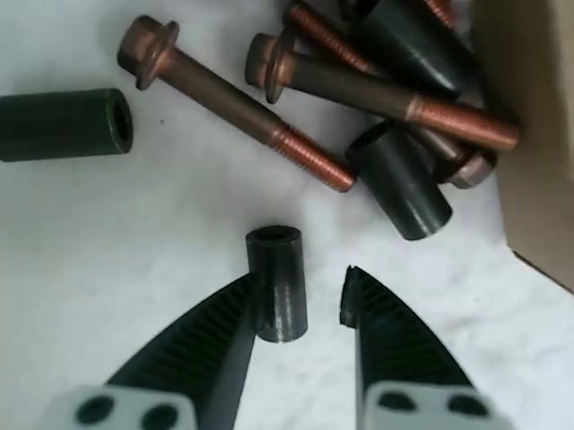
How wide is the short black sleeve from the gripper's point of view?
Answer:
1.6cm
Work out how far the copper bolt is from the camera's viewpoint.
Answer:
12.2cm
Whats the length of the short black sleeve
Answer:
4.1cm
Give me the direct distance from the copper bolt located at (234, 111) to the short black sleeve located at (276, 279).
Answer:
5.6cm
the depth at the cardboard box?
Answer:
11.7cm
